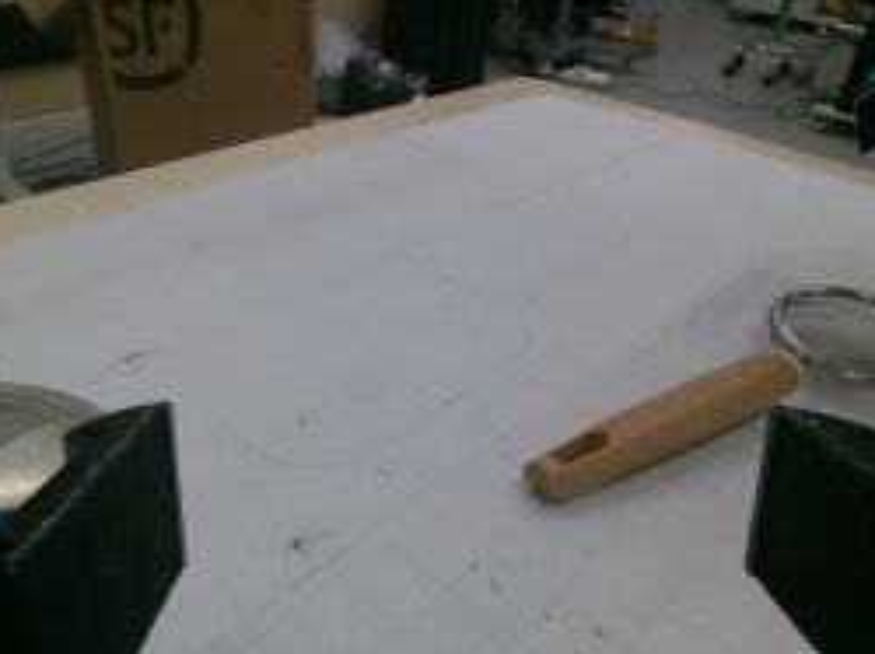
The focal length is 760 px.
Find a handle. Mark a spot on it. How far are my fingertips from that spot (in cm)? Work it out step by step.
Where the fingertips would meet: pixel (457, 460), depth ~ 11.4 cm
Handle: pixel (719, 400), depth ~ 27.2 cm
Ahead = object depth - fingertip depth = 27.2 - 11.4 = 15.8 cm
Right of the fingertips ~ 10.8 cm
Down from the fingertips ~ -1.1 cm
Straight-line distance = sqrt(ahead**2 + right**2 + down**2) = sqrt(15.8**2 + 10.8**2 + (-1.1)**2) = 19.2 cm
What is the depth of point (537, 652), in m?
0.202
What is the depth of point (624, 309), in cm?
36.3
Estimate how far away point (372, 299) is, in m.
0.354
